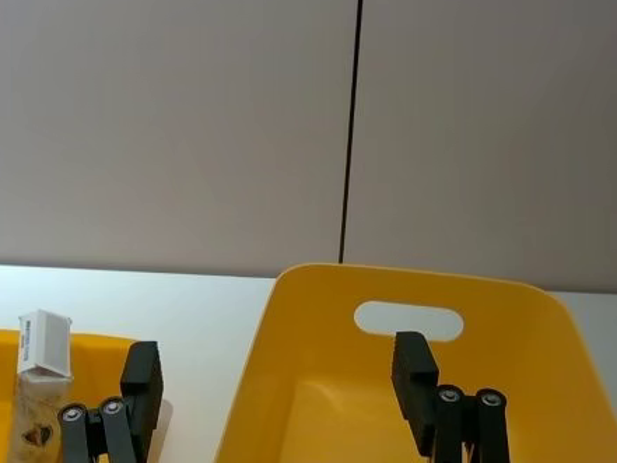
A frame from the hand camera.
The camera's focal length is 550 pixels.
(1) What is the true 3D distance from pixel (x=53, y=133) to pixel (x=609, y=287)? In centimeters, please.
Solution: 60.2
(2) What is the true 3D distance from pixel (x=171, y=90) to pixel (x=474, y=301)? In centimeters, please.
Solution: 32.0
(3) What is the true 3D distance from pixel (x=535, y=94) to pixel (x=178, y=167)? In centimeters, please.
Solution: 33.1
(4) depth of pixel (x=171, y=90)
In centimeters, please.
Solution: 50.4
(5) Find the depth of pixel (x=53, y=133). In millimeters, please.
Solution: 524
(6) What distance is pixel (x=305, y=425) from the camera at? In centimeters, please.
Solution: 43.0
